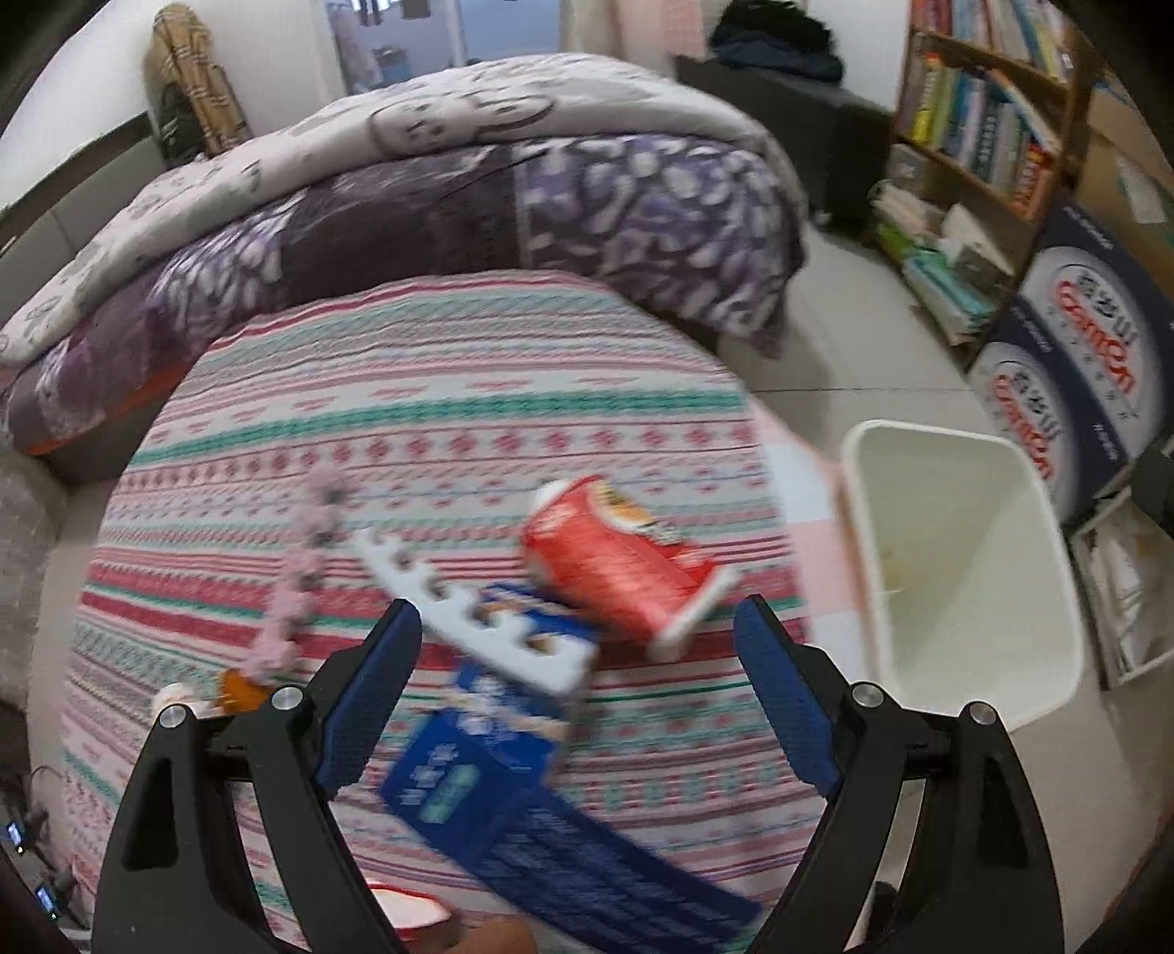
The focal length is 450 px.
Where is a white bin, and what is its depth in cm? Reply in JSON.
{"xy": [962, 580], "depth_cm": 32.6}
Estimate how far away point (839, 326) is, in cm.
73.1
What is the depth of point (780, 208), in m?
0.40
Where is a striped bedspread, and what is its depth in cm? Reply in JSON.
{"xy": [441, 441], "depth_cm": 27.1}
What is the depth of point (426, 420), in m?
0.28
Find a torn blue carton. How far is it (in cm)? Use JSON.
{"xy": [500, 756], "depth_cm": 13.6}
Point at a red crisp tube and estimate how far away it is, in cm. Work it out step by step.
Location: (617, 562)
Opposite edges: (583, 613), (652, 515)
Apparent size = sqrt((652 - 583)^2 + (613 - 515)^2) = 120 px
Real size: about 5.3 cm
Distance = focal length * real size / apparent size = 450 * 5.3 / 120 = 19.9 cm
